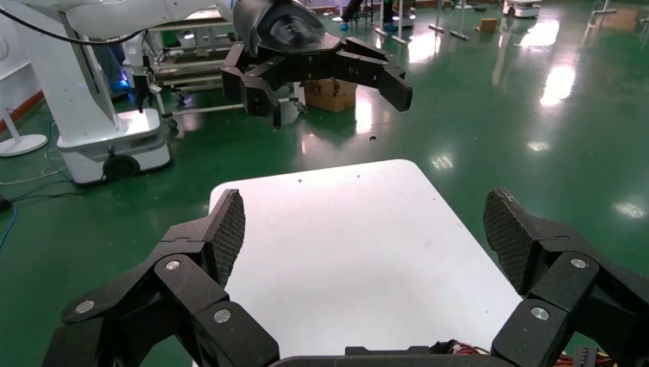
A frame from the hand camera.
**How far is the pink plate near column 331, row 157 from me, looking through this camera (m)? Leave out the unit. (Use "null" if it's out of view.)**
null

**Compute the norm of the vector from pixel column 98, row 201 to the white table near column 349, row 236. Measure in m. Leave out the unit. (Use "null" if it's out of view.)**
2.2

